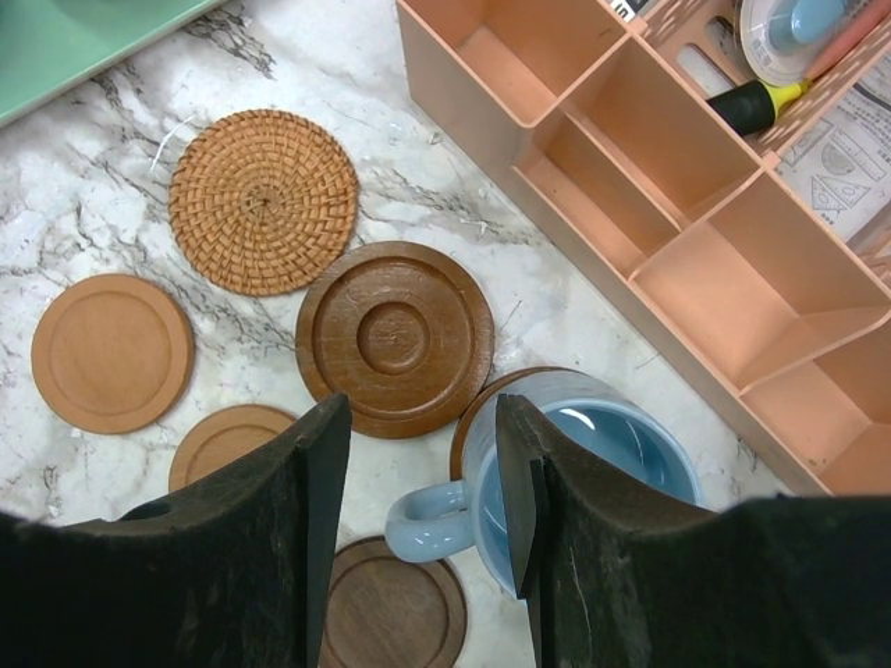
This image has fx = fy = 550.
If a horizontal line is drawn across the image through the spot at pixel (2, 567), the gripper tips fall above it.
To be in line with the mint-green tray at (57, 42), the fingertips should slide 0.21 metres left.
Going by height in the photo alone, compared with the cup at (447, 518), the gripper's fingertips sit higher.
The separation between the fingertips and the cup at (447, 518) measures 0.10 metres.
